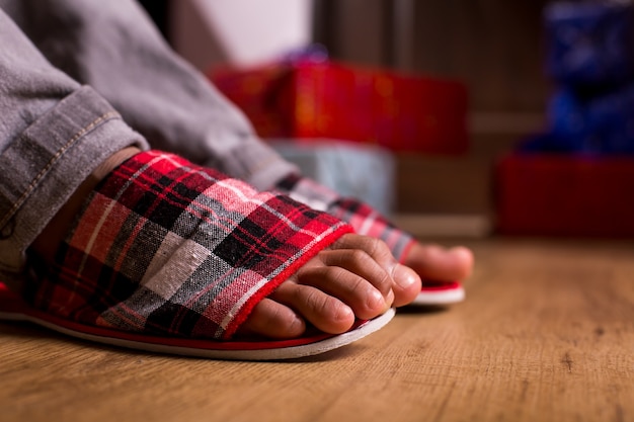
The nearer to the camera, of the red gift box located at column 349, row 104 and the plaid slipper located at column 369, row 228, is the plaid slipper.
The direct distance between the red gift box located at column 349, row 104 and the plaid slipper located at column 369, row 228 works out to 20 inches.
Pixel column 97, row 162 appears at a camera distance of 18 inches.
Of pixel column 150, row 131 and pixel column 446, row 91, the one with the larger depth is pixel column 446, row 91.
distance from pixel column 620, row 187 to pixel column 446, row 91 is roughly 9 inches
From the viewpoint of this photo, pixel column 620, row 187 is 47 inches away.
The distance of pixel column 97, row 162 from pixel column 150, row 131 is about 4 inches.
